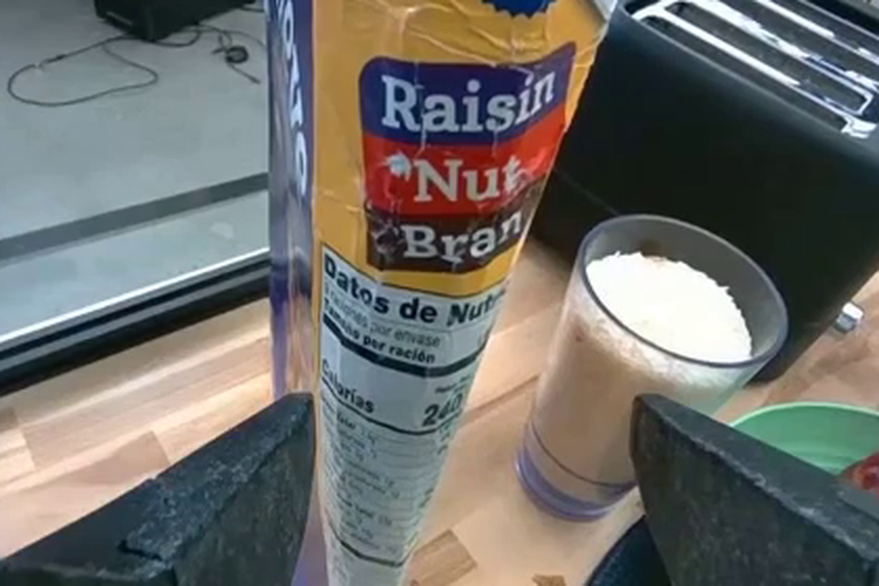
Q1. Of the two upright gridlines in a rule-of-thirds overlay, which one, right or left, is closer to the bowl at (829, 434)?
A1. Right.

Q2. Which side of the frame, left or right, is free of the bowl at (829, 434)?
A2. Left.

